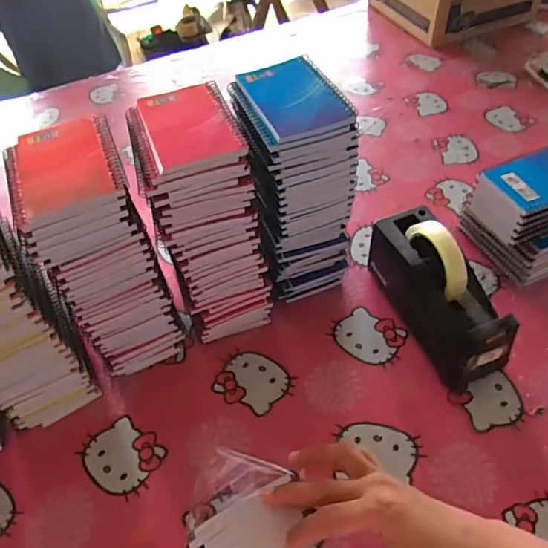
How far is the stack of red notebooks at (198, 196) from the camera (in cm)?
54.7
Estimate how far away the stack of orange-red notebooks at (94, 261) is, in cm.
51.9
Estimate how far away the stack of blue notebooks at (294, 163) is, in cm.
57.2
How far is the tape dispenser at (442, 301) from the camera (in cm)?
55.7
